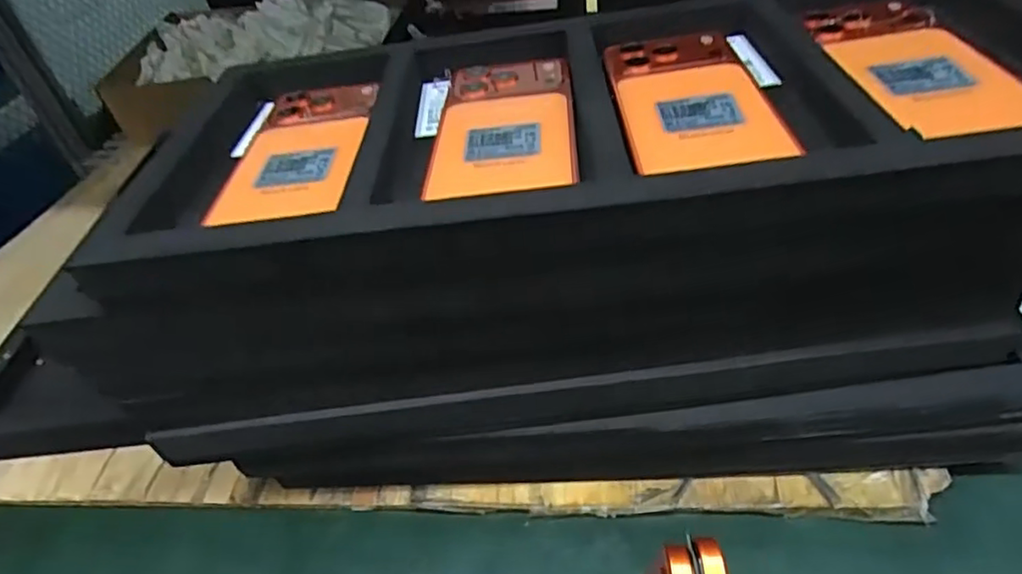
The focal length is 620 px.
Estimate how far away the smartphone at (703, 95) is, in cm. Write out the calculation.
Edges: (634, 166), (801, 145)
True size across the view ≈ 9.1 cm
Size in the image = √((801 - 634)² + (166 - 145)²) = 168 px
Distance = focal length · true size / size in the image = 620 · 9.1 / 168 = 33.6 cm
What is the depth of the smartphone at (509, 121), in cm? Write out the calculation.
Edges: (425, 177), (579, 177)
True size across the view ≈ 8.5 cm
Size in the image = 579 - 425 = 154 px
Distance = focal length · true size / size in the image = 620 · 8.5 / 154 = 34.2 cm
